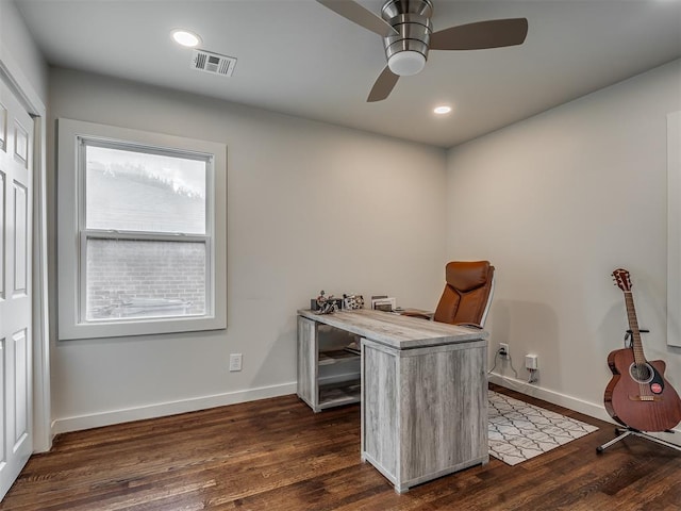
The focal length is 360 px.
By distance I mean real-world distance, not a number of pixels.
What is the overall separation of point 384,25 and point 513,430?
2629mm

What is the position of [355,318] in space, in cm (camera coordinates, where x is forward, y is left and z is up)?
(263, -11, -46)

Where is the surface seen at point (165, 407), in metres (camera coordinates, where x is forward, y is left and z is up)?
(2.74, 1.33, -1.15)

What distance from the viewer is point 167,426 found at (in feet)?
8.46

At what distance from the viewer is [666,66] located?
2.40 metres

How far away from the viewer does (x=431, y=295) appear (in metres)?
4.02

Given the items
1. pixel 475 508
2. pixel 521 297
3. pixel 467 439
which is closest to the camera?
pixel 475 508

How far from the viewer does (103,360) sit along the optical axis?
8.41 ft

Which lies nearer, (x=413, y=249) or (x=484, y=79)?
(x=484, y=79)

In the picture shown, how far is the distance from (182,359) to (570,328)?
10.2 ft

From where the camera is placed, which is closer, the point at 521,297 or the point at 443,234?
the point at 521,297

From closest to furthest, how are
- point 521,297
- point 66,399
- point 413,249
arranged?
point 66,399 < point 521,297 < point 413,249

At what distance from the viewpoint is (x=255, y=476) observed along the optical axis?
197 centimetres

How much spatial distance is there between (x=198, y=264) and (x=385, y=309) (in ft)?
5.86

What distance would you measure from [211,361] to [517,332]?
2.71 metres

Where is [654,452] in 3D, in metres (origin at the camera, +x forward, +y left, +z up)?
(2.21, -1.92, -1.21)

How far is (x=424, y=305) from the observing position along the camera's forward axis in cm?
397

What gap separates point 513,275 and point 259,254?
2.35 meters

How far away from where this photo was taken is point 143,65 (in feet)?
7.97

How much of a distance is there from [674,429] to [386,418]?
196 cm

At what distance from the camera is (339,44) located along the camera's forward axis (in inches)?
86.0

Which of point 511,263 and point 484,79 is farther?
point 511,263

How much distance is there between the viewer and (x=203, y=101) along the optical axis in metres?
2.91
